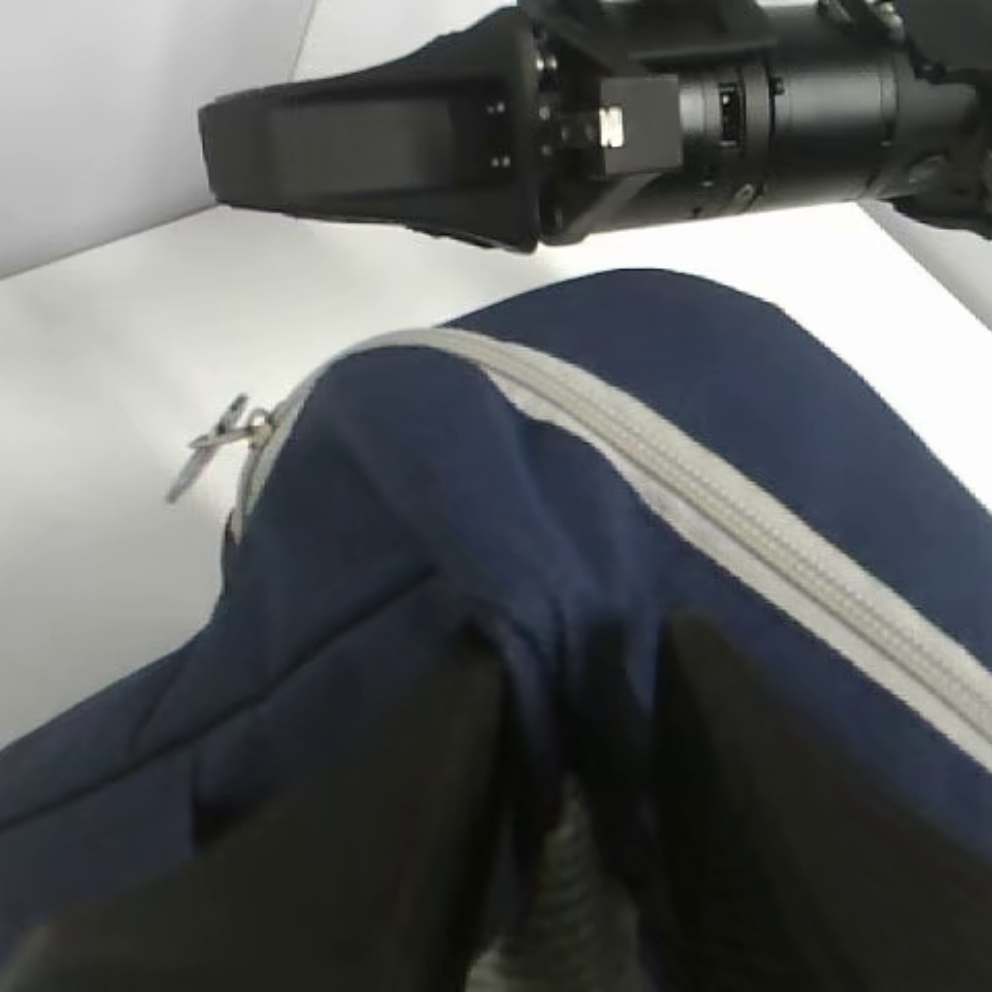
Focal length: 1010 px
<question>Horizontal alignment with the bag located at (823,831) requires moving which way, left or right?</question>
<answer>right</answer>
